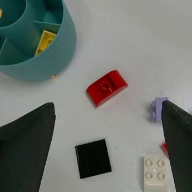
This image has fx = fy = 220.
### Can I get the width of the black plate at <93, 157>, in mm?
47 mm

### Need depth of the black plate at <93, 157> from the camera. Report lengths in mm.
327 mm

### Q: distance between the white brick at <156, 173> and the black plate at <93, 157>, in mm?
95 mm

